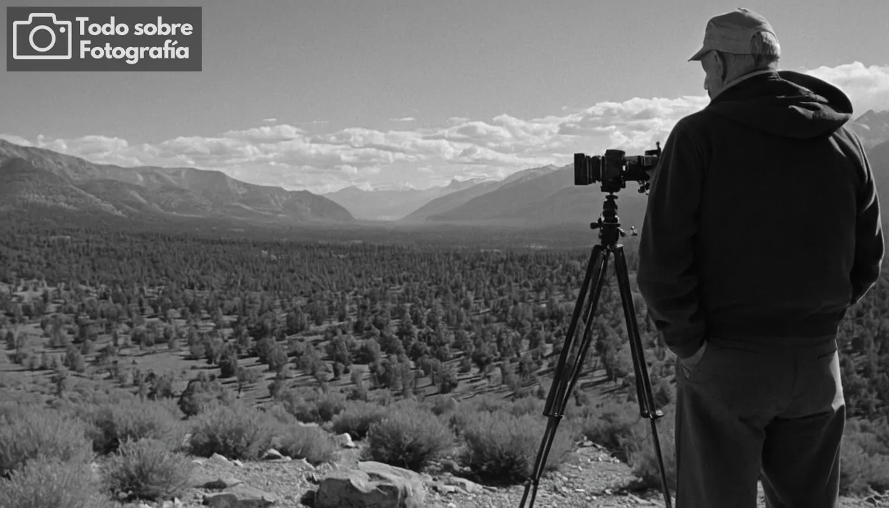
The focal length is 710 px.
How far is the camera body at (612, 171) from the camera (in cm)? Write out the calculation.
Edge pixels: (574, 174), (657, 164)
Real span ≈ 35.5 cm
Span in the image = sqrt((657 - 574)^2 + (174 - 164)^2) = 84 px
Depth = focal length * real span / span in the image = 710 * 35.5 / 84 = 300.1 cm
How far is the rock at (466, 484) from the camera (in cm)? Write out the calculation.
Edge pixels: (446, 477), (482, 492)
Real span ≈ 28.4 cm
Span in the image = sqrt((482 - 446)^2 + (492 - 477)^2) = 39 px
Depth = focal length * real span / span in the image = 710 * 28.4 / 39 = 517.0 cm
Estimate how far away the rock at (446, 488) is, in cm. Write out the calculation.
Edge pixels: (431, 487), (458, 491)
Real span ≈ 19.3 cm
Span in the image = sqrt((458 - 431)^2 + (491 - 487)^2) = 27 px
Depth = focal length * real span / span in the image = 710 * 19.3 / 27 = 507.5 cm
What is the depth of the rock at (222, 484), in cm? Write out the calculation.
Edge pixels: (202, 488), (237, 478)
Real span ≈ 24.1 cm
Span in the image = sqrt((237 - 202)^2 + (488 - 478)^2) = 36 px
Depth = focal length * real span / span in the image = 710 * 24.1 / 36 = 475.3 cm
